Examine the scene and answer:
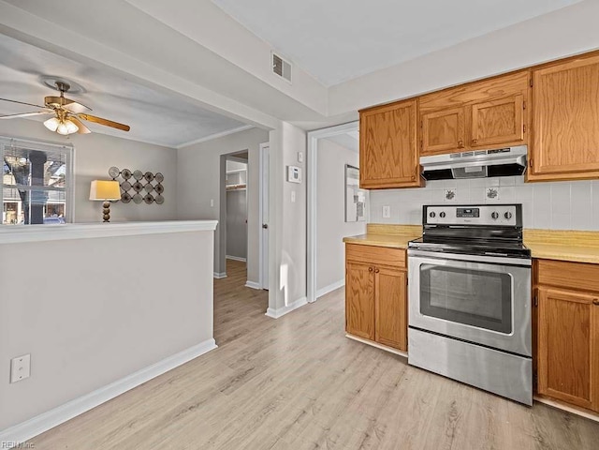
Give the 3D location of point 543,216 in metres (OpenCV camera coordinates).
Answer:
(1.84, -0.07, 2.15)

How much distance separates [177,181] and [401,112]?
4553 mm

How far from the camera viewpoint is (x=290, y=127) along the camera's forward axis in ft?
10.7

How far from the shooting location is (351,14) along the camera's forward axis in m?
1.94

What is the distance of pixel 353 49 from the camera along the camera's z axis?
2330 millimetres

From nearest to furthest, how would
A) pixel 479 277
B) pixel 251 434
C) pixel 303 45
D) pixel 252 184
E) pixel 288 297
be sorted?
pixel 251 434
pixel 479 277
pixel 303 45
pixel 288 297
pixel 252 184

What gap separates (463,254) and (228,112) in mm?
2241

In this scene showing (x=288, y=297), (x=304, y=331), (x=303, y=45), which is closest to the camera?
(x=303, y=45)

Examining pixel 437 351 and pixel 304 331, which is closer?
pixel 437 351

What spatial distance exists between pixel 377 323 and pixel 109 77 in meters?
3.42

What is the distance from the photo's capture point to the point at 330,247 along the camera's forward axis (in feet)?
13.7

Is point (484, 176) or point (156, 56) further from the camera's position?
point (484, 176)

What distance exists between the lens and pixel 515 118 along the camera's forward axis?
2.03 m

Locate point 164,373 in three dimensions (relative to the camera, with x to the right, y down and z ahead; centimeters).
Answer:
(-97, 106, 204)

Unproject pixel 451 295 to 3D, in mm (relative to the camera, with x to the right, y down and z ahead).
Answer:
(1067, 496, 1999)

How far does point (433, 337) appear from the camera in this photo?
205cm

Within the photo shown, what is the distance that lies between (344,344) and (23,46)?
141 inches

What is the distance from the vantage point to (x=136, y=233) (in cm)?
192

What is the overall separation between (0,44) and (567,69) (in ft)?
13.5

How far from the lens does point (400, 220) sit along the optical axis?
112 inches

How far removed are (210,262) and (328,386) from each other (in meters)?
1.32

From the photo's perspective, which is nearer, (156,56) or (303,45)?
(156,56)

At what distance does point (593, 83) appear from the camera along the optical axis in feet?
5.82
